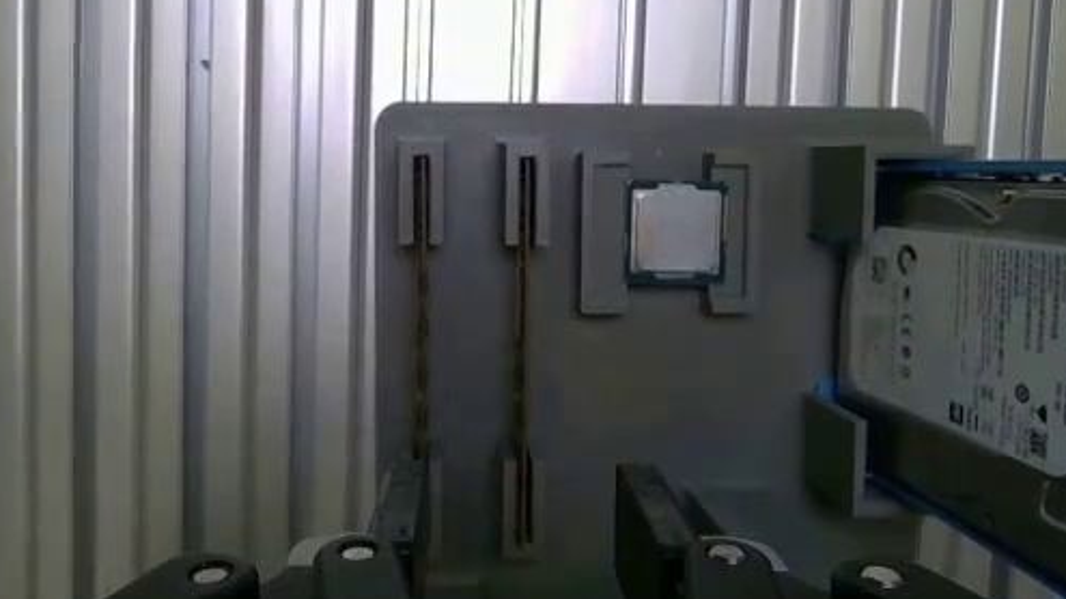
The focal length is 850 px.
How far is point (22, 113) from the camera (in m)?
0.304
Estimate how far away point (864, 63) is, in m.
0.317
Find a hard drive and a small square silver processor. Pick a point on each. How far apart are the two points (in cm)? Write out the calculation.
Hard drive: pixel (993, 324), depth ≈ 23.3 cm
Small square silver processor: pixel (672, 216), depth ≈ 29.9 cm
Offset across the image ≈ 7.9 cm
Depth offset = 29.9 − 23.3 = 6.6 cm
Straight-line distance = √(offset across the image² + depth offset²) = √(7.9² + 6.6²) = 10.3 cm
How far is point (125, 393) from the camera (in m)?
0.312
